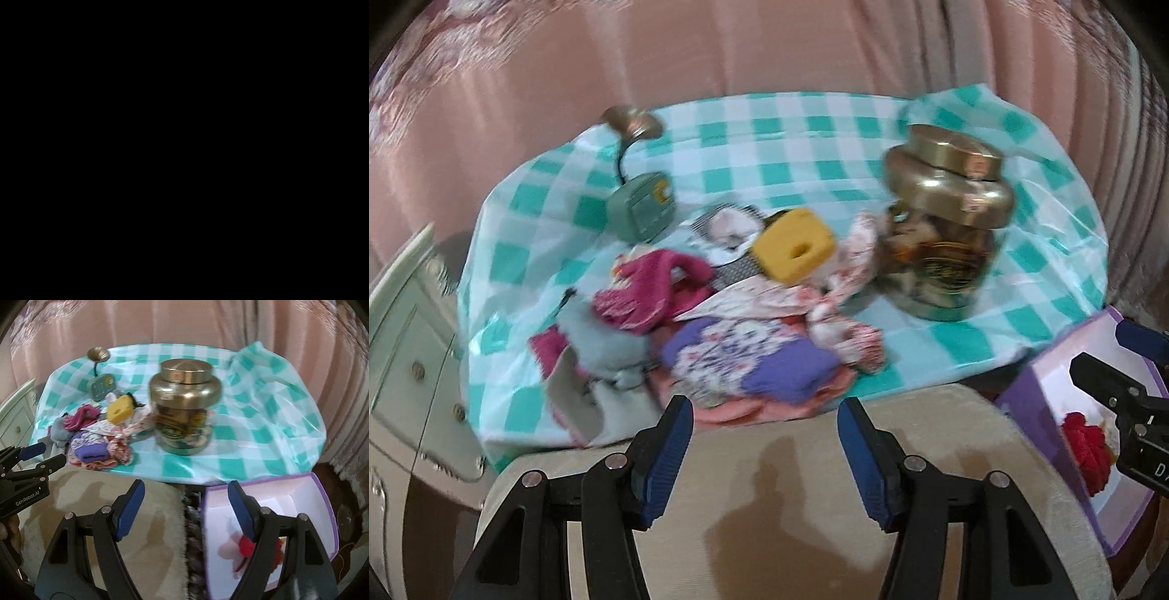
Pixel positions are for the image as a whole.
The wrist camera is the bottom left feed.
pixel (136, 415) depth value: 12.4 inches
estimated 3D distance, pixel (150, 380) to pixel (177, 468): 6.8 inches
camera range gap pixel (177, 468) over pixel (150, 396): 1.5 inches
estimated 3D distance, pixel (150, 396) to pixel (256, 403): 14.8 inches
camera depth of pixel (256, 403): 17.3 inches
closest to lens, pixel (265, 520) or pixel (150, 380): pixel (265, 520)
